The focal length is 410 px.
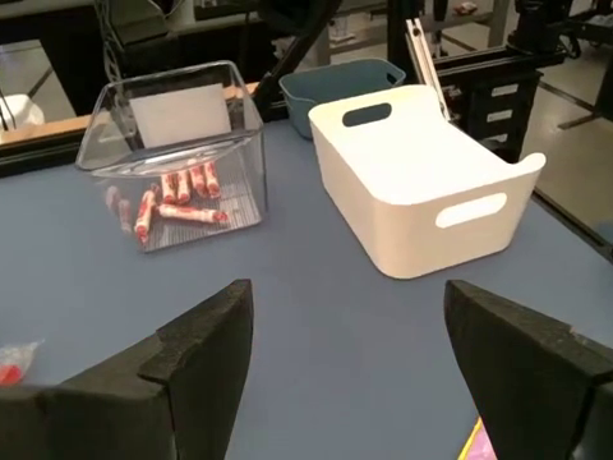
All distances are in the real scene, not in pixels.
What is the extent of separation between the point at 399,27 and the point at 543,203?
328 mm

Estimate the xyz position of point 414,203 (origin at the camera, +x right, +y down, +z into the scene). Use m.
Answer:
(0.073, -0.018, 0.278)

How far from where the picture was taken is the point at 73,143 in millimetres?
591

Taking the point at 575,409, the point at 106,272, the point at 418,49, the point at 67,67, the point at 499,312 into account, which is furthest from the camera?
the point at 67,67

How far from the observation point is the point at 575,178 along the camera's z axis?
1.782 m

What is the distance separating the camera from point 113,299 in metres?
0.353

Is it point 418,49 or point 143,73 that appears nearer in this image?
point 143,73

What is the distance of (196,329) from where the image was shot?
0.076m

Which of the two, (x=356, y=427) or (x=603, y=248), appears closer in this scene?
(x=356, y=427)

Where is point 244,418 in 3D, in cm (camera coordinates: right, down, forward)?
(-3.9, 11.8, 25.8)

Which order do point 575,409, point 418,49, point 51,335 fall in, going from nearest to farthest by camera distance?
point 575,409 → point 51,335 → point 418,49

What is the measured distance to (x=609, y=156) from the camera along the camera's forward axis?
1.885m

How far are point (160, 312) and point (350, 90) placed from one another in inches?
16.15

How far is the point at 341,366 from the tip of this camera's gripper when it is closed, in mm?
186

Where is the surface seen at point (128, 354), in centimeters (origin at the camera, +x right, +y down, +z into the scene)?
(-2.9, 2.0, 6.7)

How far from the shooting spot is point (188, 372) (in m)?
0.066

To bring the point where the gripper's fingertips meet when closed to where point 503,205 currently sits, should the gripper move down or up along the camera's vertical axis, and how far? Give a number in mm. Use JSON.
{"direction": "up", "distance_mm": 39}

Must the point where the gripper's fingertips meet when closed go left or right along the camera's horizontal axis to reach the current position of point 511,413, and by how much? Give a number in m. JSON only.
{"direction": "right", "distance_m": 0.027}

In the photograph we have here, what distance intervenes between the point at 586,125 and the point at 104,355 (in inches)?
99.47

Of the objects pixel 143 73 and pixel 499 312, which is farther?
pixel 143 73

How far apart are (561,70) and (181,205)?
316.8 centimetres

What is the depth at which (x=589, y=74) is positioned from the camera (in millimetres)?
2644

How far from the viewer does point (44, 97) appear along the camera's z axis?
10.175ft

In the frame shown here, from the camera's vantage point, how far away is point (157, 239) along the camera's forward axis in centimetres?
39.1

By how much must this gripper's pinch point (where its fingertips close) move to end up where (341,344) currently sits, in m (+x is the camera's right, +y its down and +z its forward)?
(0.013, 0.061, 0.184)

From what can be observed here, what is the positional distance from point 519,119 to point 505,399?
2.374 ft
